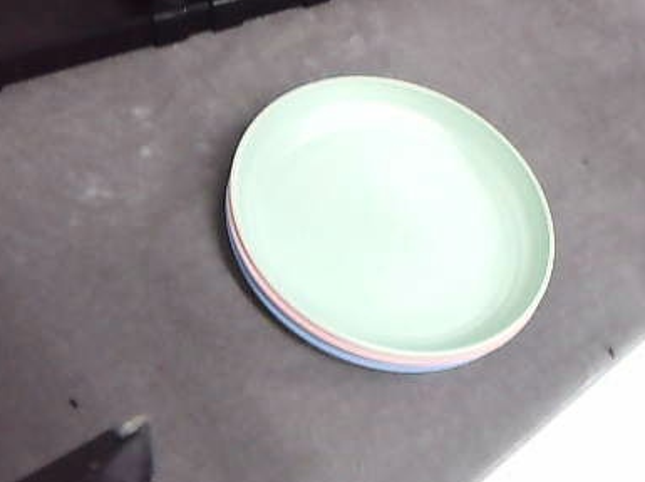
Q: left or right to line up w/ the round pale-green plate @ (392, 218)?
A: left
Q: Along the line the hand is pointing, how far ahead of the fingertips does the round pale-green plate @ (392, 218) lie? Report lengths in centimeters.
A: 36
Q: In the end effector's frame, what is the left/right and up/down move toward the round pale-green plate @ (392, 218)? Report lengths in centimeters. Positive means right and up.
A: [-3, -8]
